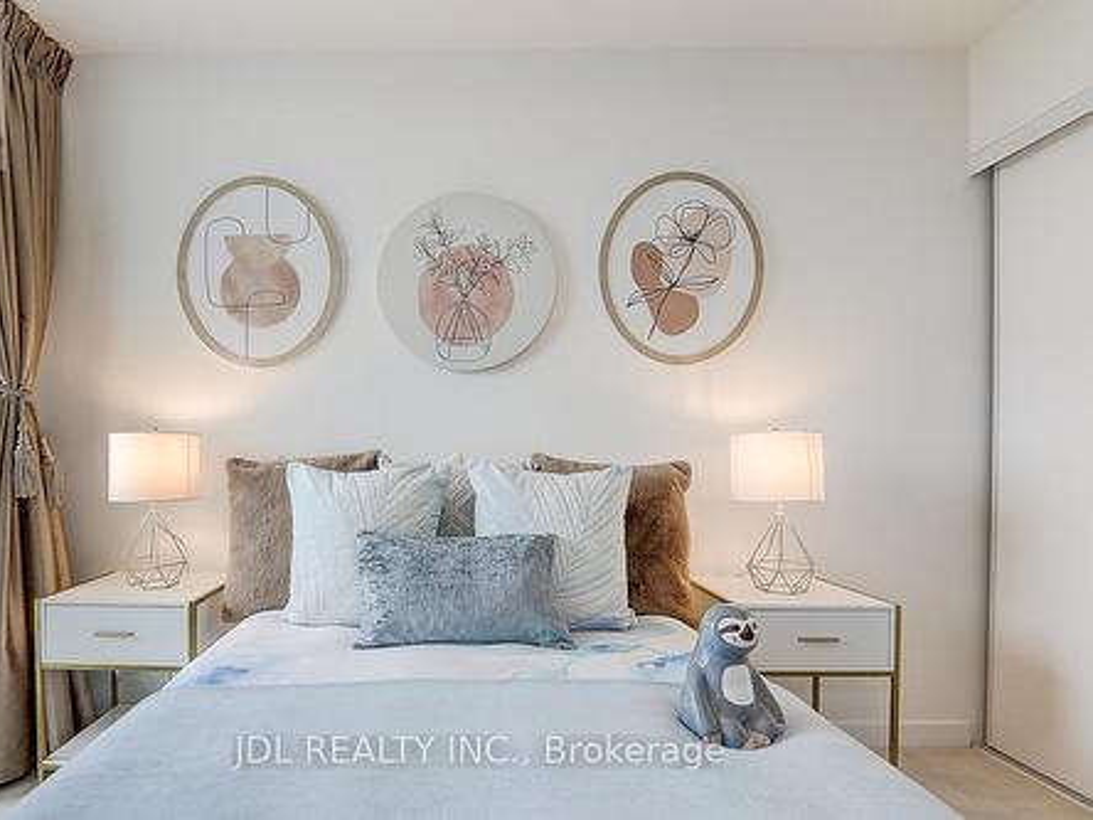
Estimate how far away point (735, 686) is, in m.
1.427
